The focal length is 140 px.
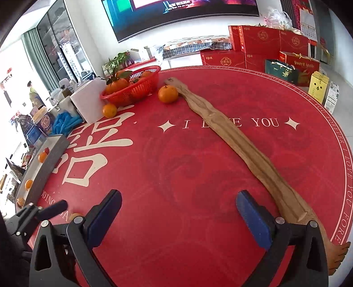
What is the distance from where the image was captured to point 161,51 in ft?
4.331

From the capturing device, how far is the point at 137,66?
1536 millimetres

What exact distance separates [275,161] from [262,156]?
20 mm

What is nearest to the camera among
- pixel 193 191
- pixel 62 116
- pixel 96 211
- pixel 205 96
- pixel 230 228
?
pixel 96 211

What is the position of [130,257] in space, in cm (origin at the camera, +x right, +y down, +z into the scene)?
(-4.5, 10.8, 9.3)

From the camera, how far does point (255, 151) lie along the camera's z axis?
128mm

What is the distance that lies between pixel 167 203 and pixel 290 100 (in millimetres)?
266

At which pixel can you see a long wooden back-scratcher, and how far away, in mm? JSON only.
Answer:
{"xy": [239, 141], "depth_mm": 142}

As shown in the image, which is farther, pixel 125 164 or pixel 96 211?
pixel 125 164

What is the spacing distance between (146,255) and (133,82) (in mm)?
361

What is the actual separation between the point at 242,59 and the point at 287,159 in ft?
4.396

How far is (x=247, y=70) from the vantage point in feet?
0.992

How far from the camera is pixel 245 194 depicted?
92 millimetres

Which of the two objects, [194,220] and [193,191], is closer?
[194,220]

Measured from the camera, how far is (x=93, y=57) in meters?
1.508

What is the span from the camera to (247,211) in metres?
0.081

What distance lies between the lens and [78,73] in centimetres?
167.8

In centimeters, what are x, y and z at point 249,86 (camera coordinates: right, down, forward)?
(14.9, -11.8, 23.7)
